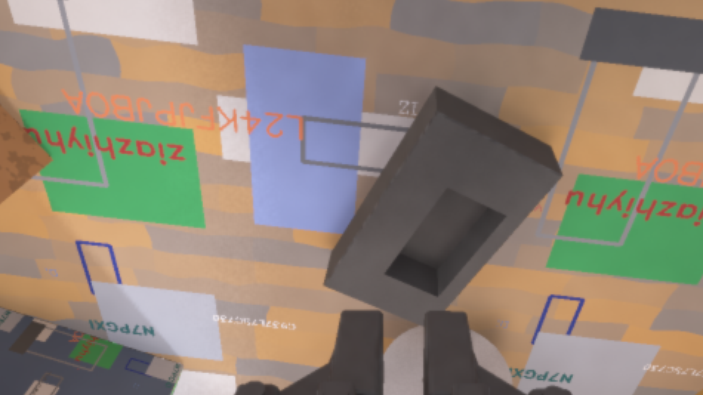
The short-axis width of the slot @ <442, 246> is 0.8 inches.
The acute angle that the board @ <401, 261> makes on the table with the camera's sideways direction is 65°.
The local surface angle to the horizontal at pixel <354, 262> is 0°.
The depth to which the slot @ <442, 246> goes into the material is 0.5 inches.
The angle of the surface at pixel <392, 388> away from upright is 0°.
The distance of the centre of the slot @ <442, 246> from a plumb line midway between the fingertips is 0.4 inches.
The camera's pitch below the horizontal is 53°.
